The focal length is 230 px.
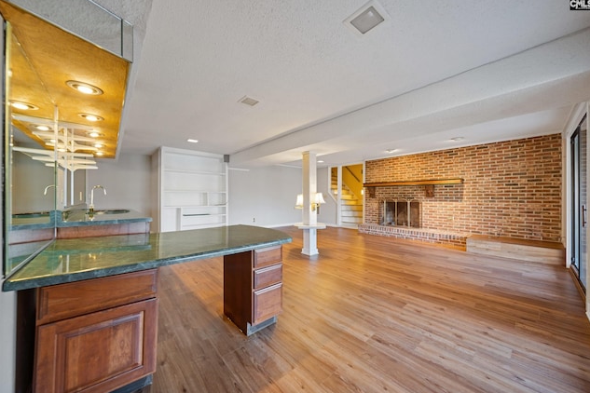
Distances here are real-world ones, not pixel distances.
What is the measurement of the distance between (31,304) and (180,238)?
0.87 meters

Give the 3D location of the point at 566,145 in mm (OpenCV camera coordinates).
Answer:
(4606, -862, 3849)

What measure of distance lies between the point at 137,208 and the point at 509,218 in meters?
8.97

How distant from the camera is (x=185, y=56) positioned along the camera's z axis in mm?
1958

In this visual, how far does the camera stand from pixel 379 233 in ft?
21.7

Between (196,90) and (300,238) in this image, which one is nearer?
(196,90)

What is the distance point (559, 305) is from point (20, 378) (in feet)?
14.6

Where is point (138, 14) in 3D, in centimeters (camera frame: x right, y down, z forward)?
(-93, -108, 134)

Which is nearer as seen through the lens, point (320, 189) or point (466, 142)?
point (466, 142)

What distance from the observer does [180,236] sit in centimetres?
202

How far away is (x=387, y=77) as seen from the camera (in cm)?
229

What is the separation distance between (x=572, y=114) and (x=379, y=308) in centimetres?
381

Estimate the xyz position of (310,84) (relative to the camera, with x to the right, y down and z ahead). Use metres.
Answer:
(0.17, -1.20, 2.43)

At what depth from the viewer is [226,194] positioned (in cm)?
678

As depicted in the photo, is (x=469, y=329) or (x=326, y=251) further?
(x=326, y=251)

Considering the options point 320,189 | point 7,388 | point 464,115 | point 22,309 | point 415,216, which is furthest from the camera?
point 320,189

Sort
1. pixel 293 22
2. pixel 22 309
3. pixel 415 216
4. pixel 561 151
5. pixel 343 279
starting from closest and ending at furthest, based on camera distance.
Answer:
pixel 22 309
pixel 293 22
pixel 343 279
pixel 561 151
pixel 415 216

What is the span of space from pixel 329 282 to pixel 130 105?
11.7 feet

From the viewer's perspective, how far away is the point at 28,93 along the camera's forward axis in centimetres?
137

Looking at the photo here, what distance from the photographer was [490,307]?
7.92 feet

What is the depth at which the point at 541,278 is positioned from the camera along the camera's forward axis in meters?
3.20

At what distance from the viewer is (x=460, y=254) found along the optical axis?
14.8 ft

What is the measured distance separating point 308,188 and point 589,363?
3767 millimetres
